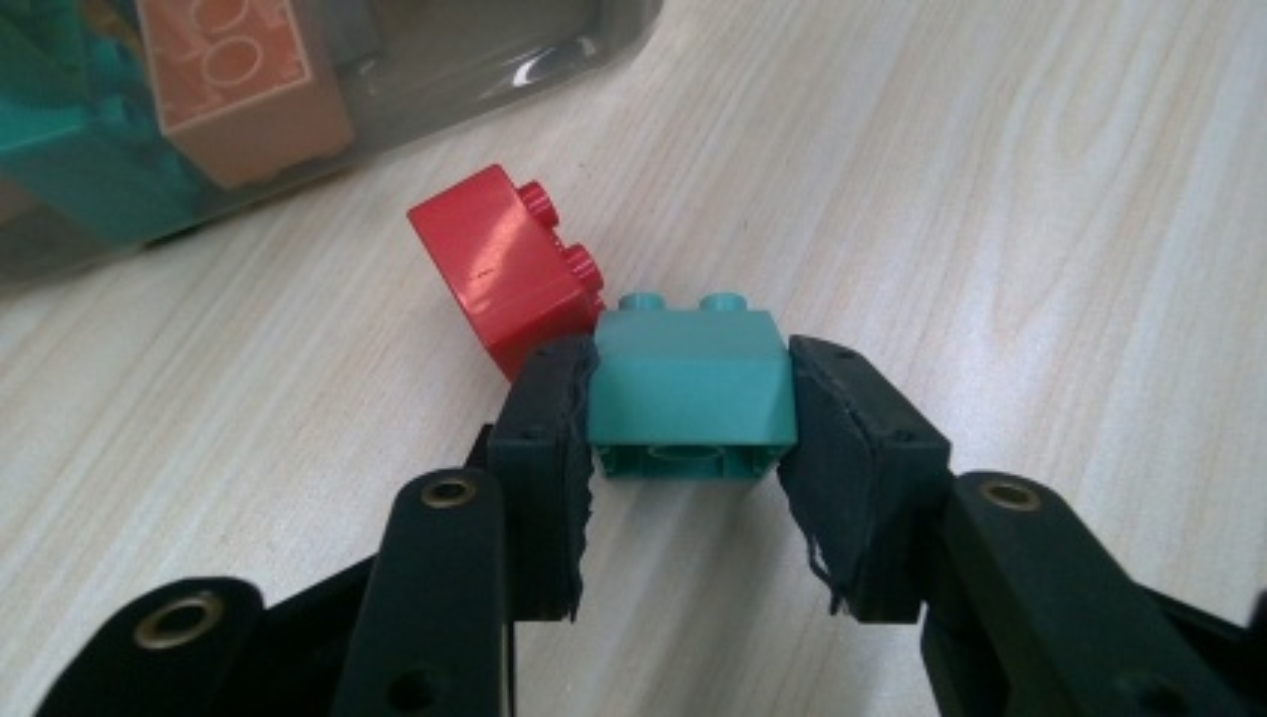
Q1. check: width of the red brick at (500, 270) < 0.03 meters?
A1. Yep

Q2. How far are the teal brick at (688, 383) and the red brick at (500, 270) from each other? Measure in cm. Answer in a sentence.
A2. The vector from the teal brick at (688, 383) to the red brick at (500, 270) has a length of 3.8 centimeters.

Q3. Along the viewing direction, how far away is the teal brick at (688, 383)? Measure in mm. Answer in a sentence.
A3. The camera is separated from the teal brick at (688, 383) by 89 millimeters.

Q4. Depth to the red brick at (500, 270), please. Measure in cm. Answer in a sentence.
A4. Looking through the camera, the red brick at (500, 270) is about 10.5 centimeters away.

